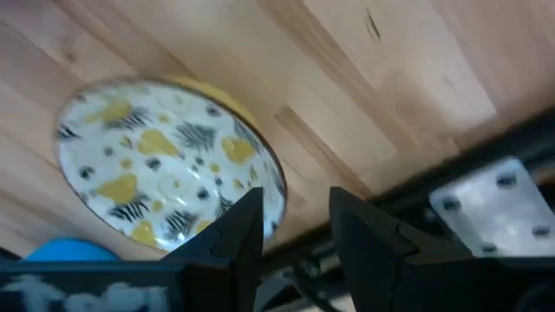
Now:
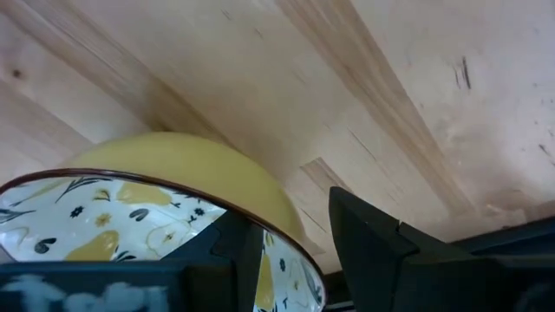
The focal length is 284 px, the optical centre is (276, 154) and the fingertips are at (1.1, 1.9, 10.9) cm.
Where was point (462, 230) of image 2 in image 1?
[412, 164]
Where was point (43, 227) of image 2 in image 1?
[88, 156]
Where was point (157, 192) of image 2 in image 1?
[167, 143]
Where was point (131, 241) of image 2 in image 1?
[146, 185]
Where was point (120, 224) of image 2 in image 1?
[139, 170]
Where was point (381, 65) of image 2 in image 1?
[313, 21]
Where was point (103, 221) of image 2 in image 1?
[126, 165]
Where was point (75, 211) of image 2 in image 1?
[107, 151]
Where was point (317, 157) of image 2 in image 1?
[286, 105]
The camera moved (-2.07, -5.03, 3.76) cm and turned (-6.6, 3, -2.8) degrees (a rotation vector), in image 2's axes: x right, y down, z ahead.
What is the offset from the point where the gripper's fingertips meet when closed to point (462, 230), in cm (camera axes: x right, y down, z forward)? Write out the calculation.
Match in image 1: (412, 164)
Lens distortion: small
Corrected for the turn = (412, 164) rotated by (6.6, -3, 2.8) degrees = (394, 138)
Shift in y = 138 - 230 = -92 px
Pixels from centre = 138 - 154 = -16 px
Depth = (focal length · move down - pixels from centre · move ahead) / shift = (284 · (-5.03) - (-16) · 3.76) / (-92) = (-1428.52 - (-60.16)) / (-92) = -1368.36 / (-92) = 14.9 cm
Right of the camera = (x - centre x) · depth / focal length = (462 - 276) · 14.9 / 284 = 9.8 cm
Down from the camera = (y - centre y) · depth / focal length = (230 - 154) · 14.9 / 284 = 4.0 cm
Offset = (right, down, depth) - fingertips = (9.8, 4.0, 14.9) - (1.1, 1.9, 10.9) = (8.7, 2.1, 4.0) cm
Is that point where the fingertips would close? no
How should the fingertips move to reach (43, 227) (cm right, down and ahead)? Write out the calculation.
Match in image 1: (88, 156)
Lens distortion: small
Corrected for the turn = (88, 156) rotated by (6.6, -3, 2.8) degrees = (65, 113)
Shift in y = 113 - 227 = -114 px
Pixels from centre = 113 - 154 = -41 px
Depth = (focal length · move down - pixels from centre · move ahead) / shift = (284 · (-5.03) - (-41) · 3.76) / (-114) = (-1428.52 - (-154.16)) / (-114) = -1274.36 / (-114) = 11.2 cm
Right of the camera = (x - centre x) · depth / focal length = (43 - 276) · 11.2 / 284 = -9.2 cm
Down from the camera = (y - centre y) · depth / focal length = (227 - 154) · 11.2 / 284 = 2.9 cm
Offset = (right, down, depth) - fingertips = (-9.2, 2.9, 11.2) - (1.1, 1.9, 10.9) = (-10.3, 1.0, 0.3) cm
Is that point where the fingertips would close? no
